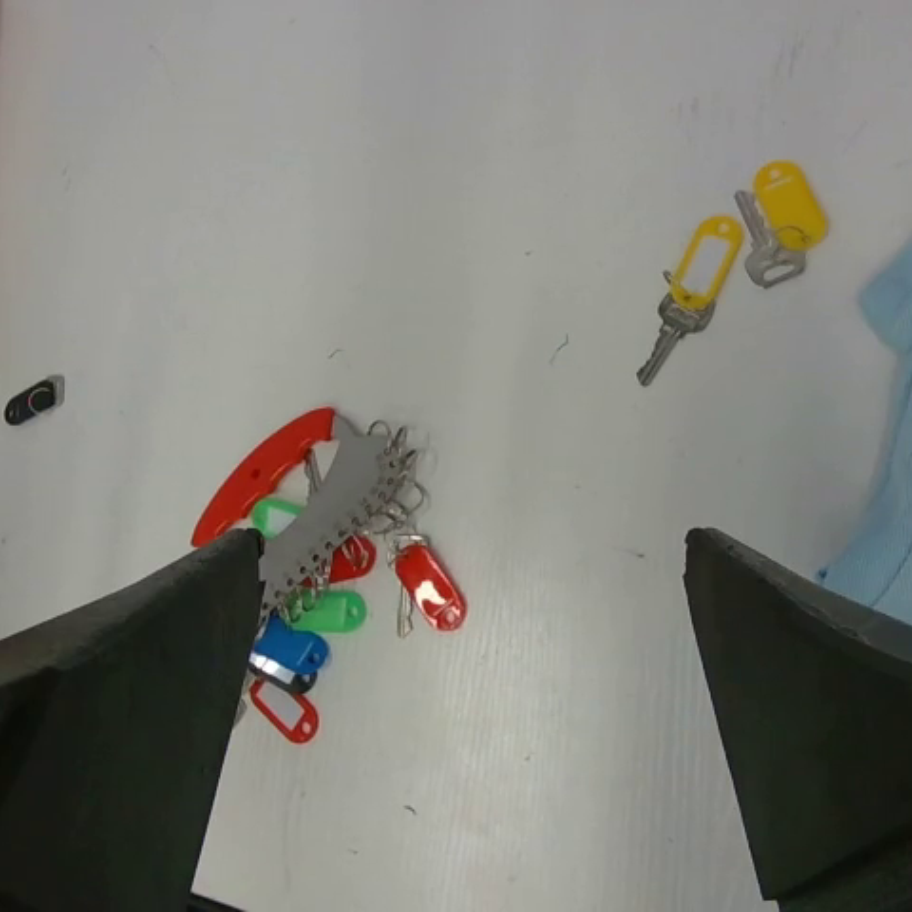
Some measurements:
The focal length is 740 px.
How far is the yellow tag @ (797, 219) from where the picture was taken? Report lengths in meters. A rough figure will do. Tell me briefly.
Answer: The depth of the yellow tag @ (797, 219) is 0.34 m.
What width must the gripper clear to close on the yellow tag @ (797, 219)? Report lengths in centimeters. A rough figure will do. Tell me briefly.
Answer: Width-wise, the yellow tag @ (797, 219) comes in at 2 cm.
